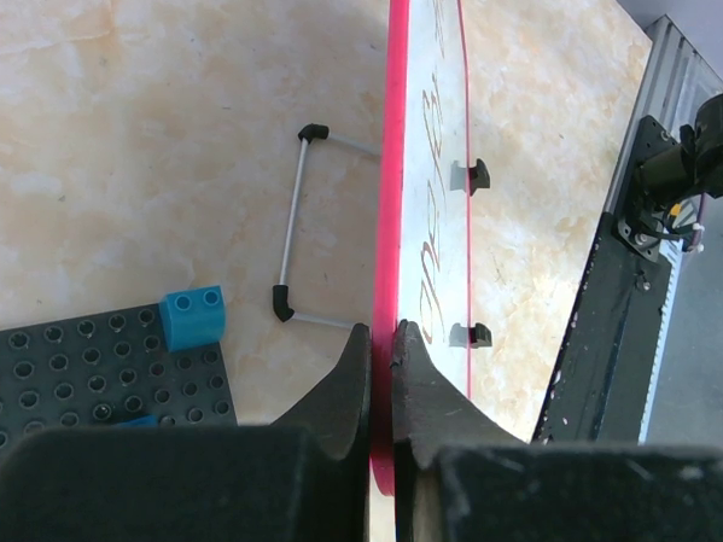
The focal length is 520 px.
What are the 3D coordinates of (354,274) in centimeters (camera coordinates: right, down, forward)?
(-0.5, 0.3, 40.4)

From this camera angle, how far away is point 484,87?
0.523m

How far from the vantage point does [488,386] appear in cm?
43.9

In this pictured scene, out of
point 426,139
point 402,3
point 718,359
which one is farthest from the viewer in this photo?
point 718,359

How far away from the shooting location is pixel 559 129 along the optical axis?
56.4 cm

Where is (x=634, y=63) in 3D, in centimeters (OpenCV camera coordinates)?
(36.4, -27.7, 67.2)

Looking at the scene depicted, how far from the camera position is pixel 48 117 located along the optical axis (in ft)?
1.084

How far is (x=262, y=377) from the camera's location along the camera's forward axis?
0.354 meters

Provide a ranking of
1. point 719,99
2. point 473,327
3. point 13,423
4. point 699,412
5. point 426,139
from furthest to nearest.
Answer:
point 699,412 > point 719,99 > point 473,327 > point 13,423 > point 426,139

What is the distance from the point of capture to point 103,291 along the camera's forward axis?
1.057ft

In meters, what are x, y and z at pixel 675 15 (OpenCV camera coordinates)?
(0.461, -0.376, 0.735)

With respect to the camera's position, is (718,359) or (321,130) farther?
(718,359)

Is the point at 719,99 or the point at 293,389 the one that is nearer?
the point at 293,389

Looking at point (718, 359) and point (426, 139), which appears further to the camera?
point (718, 359)

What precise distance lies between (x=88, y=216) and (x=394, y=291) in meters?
0.260

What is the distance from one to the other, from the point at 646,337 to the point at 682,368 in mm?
68

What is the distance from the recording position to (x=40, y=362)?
29.0 cm

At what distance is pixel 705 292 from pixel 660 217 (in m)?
0.121

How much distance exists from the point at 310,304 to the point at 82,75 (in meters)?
0.213

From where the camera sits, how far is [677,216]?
1.941ft

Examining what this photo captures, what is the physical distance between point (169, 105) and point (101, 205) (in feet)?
0.284

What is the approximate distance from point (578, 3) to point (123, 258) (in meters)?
0.623

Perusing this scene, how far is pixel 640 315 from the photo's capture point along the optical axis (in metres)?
0.546
